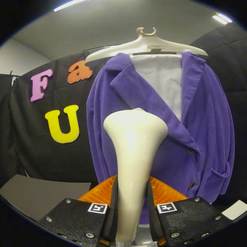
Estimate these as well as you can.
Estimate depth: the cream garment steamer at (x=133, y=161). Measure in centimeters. It's roughly 11.8 centimeters from the lens.
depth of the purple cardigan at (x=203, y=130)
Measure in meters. Roughly 0.208 meters.
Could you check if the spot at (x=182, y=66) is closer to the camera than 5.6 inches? nope
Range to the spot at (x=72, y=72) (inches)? Approximately 31.7 inches.
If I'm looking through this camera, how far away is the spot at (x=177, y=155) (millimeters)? About 216 millimeters from the camera.
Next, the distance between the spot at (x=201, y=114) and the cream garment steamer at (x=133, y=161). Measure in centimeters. Best guess: 20.2 centimeters.
